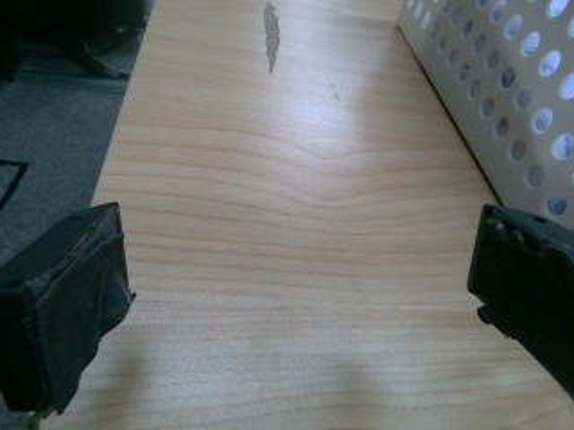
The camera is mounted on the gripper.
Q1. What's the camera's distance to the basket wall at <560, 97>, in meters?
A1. About 0.150 m

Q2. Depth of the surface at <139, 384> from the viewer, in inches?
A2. About 4.0 in

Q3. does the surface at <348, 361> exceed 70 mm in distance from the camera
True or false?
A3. True

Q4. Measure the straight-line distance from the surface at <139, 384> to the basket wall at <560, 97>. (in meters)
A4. About 0.173 m

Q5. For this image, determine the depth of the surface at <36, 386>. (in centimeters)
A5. About 6.0 cm

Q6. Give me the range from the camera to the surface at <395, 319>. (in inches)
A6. About 5.2 in

